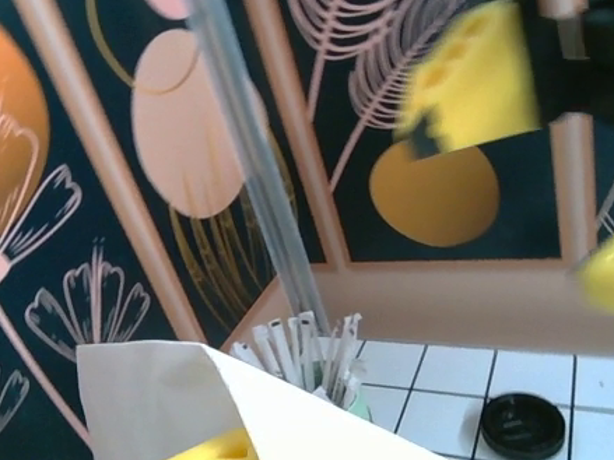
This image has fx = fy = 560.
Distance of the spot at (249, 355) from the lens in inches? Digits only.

23.6

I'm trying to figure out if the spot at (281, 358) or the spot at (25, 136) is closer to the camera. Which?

spot at (25, 136)

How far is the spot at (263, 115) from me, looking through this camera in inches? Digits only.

32.6

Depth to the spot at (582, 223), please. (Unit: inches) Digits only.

28.5

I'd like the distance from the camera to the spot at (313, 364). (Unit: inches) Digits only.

24.7

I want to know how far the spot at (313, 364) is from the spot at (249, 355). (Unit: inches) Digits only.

3.1

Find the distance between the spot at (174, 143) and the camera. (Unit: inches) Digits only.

28.2

